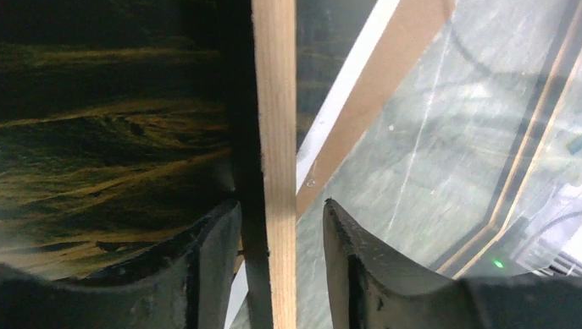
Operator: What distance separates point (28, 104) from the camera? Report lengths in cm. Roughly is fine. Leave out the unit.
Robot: 9
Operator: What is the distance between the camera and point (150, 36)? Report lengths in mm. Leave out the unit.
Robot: 101
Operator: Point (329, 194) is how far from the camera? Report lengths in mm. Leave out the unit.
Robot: 201
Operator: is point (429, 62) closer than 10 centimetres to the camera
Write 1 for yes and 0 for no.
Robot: 0
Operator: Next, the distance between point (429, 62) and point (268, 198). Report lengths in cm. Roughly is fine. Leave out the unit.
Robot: 13
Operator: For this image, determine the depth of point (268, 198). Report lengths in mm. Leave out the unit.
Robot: 142
